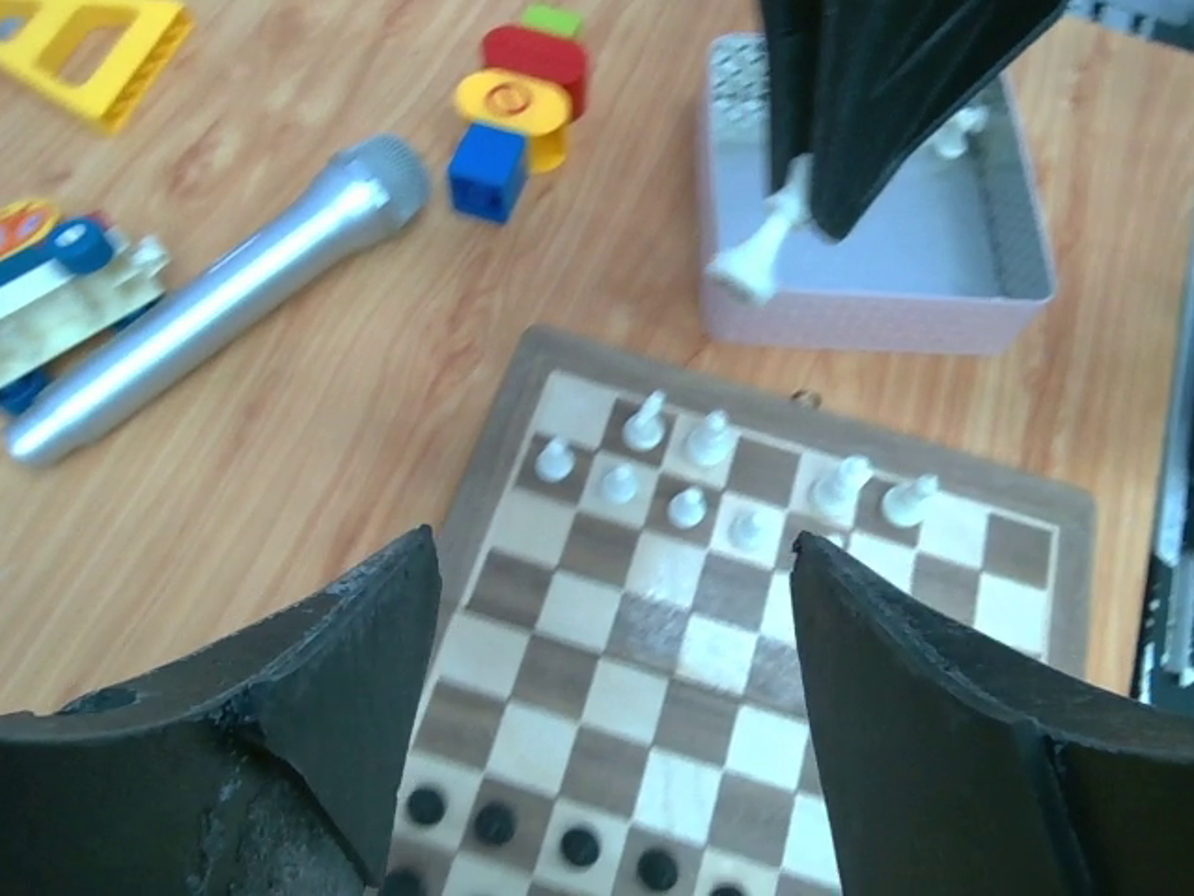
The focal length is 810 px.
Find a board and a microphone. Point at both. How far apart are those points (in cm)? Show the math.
Board: pixel (610, 714), depth ≈ 33.3 cm
Microphone: pixel (362, 196), depth ≈ 40.3 cm
Difference across the image ≈ 26.7 cm
Depth difference = 40.3 - 33.3 = 7.0 cm
Total distance = √(difference across the image² + depth difference²) = √(26.7² + 7.0²) = 27.6 cm
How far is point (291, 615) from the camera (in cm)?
10.2
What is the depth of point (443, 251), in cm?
44.3
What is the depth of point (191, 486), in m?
0.383
